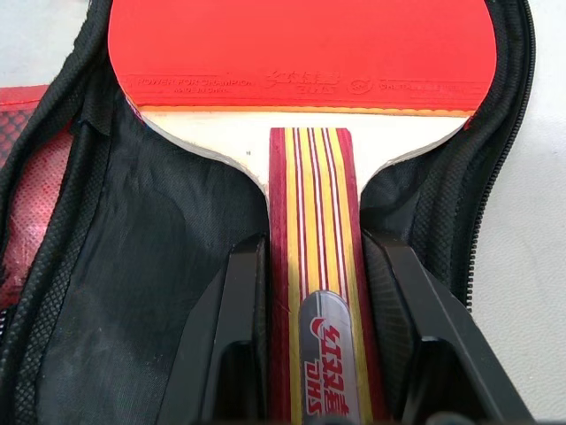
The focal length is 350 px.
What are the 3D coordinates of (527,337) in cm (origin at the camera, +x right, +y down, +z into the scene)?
(8.0, 4.0, 11.1)

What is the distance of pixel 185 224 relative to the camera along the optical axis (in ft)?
0.388

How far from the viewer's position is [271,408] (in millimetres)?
73

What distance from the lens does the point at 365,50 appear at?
0.123 m

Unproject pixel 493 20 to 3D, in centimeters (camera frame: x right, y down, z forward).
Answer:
(9.7, -8.6, 15.6)

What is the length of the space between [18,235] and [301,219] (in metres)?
0.093

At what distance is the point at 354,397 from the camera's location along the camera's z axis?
71 mm

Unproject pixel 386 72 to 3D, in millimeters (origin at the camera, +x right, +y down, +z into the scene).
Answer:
(38, -49, 122)

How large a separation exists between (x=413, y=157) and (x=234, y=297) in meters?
0.079

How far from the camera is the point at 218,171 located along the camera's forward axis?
0.415 ft

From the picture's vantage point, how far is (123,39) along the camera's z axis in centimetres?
12.2

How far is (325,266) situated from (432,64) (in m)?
0.088

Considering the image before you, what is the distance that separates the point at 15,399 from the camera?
0.314ft

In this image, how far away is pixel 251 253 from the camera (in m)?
0.078

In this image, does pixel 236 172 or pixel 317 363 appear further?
pixel 236 172

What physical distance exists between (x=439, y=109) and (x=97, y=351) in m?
0.132

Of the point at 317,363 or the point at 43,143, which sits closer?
the point at 317,363

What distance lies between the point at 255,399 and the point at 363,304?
0.032 meters

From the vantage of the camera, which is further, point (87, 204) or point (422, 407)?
point (87, 204)

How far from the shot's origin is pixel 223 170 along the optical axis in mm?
127

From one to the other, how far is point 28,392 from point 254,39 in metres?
0.130
